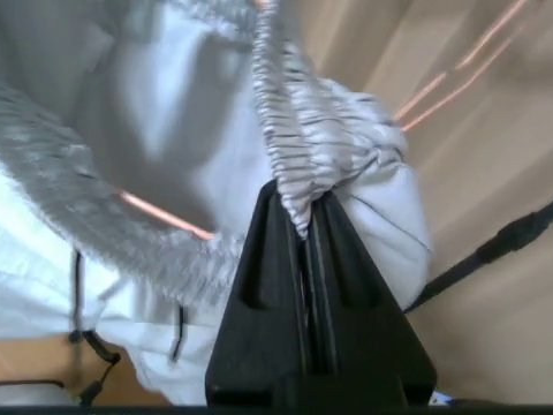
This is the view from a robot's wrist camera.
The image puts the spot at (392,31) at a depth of 25 inches.
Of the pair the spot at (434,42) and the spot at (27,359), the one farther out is the spot at (27,359).
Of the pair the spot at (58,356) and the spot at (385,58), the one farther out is the spot at (58,356).
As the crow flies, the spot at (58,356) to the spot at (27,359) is 3 inches.
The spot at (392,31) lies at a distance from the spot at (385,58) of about 2 inches.
